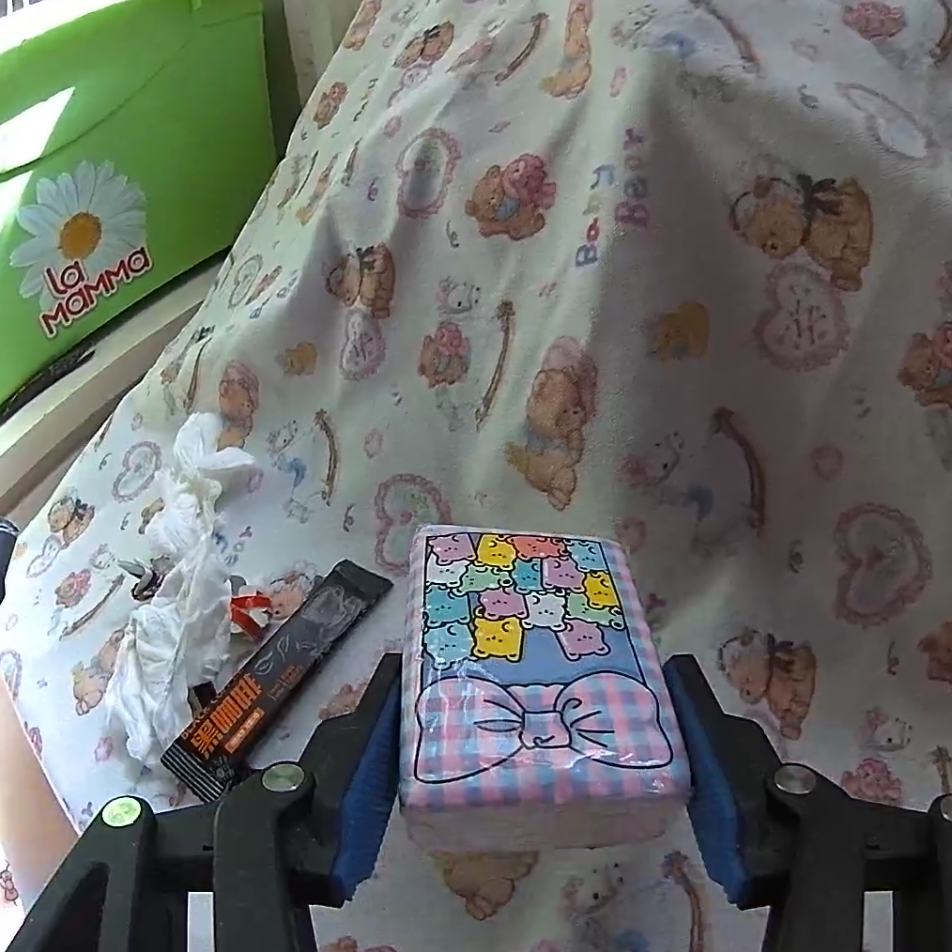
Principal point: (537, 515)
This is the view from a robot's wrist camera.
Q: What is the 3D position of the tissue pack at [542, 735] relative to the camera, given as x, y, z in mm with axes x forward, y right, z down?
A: (92, 1, 36)
